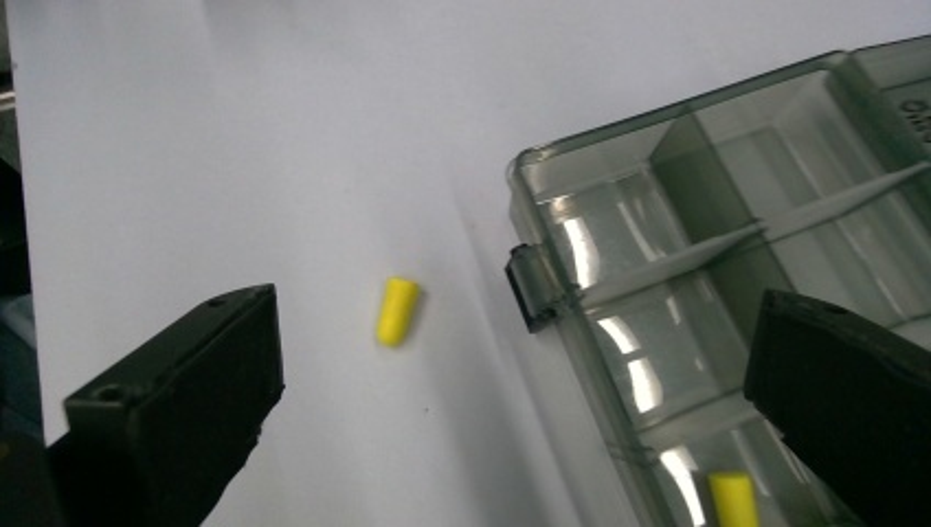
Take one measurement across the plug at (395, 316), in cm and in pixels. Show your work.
True size ≈ 2.4 cm
Edge pixels: (388, 345), (405, 279)
Size in the image = √((405 - 388)² + (345 - 279)²) = 68 px
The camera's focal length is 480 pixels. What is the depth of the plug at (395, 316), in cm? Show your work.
Depth = focal length × true size / size in the image = 480 × 2.4 / 68 = 16.9 cm
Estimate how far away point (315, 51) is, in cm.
22.3
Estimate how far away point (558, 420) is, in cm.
17.0
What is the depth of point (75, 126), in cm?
21.1
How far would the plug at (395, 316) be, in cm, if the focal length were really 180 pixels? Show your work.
Depth = focal length × true size / size in the image = 180 × 2.4 / 68 = 6.4 cm
